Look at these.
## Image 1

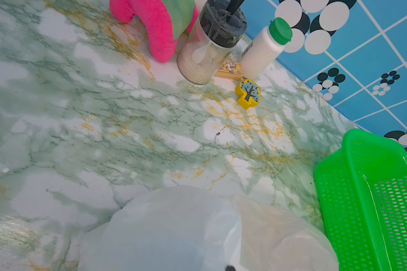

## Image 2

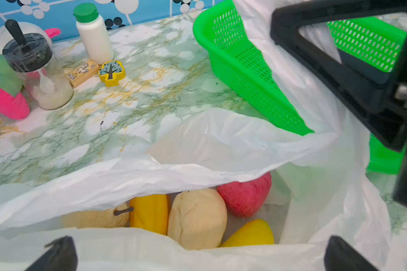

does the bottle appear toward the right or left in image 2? Left
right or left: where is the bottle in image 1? Right
